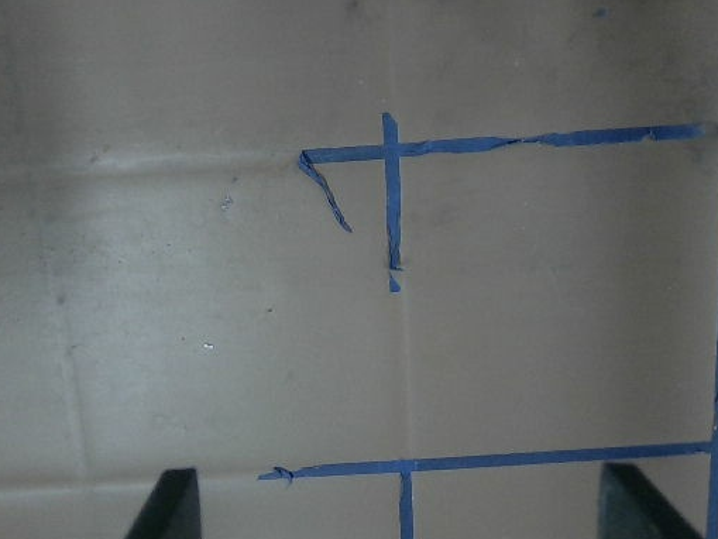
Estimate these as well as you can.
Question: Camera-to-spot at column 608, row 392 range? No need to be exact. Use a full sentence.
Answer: In camera coordinates, the spot at column 608, row 392 has a depth of 50 centimeters.

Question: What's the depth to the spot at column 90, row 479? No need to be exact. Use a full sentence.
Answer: The z-distance from the camera to the spot at column 90, row 479 is 51 centimeters.

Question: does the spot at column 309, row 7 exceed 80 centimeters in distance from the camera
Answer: nope

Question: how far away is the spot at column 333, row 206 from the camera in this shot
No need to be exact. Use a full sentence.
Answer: The spot at column 333, row 206 sits 46 centimeters from the camera.

